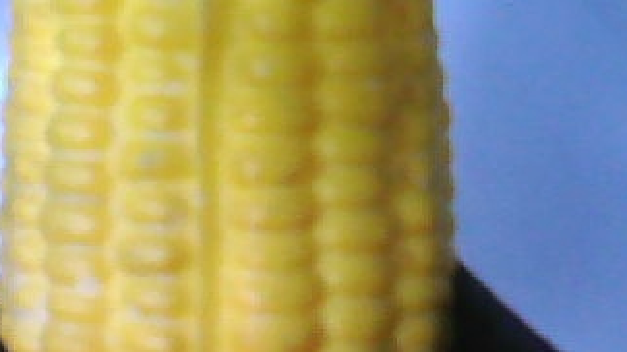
Compute the up-down displacement of the corn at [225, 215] from the gripper's pointing axis in the end effector's frame. Report lengths in centimetres. Round it. -> 3 cm up relative to the gripper axis.
